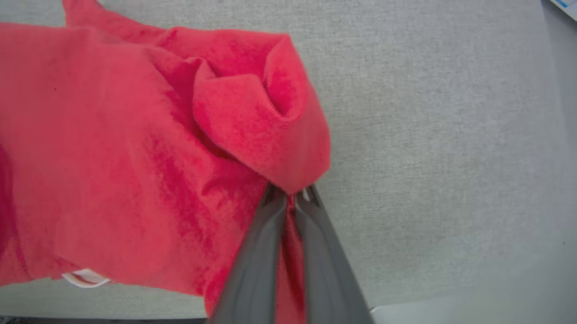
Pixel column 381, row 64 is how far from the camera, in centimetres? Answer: Approximately 16.0cm.
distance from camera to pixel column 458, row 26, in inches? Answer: Approximately 6.4in.
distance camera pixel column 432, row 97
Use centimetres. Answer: Approximately 16.1cm.
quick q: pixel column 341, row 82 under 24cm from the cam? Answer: Yes.
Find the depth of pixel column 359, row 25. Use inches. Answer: Approximately 6.3in.
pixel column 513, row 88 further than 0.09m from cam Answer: Yes.
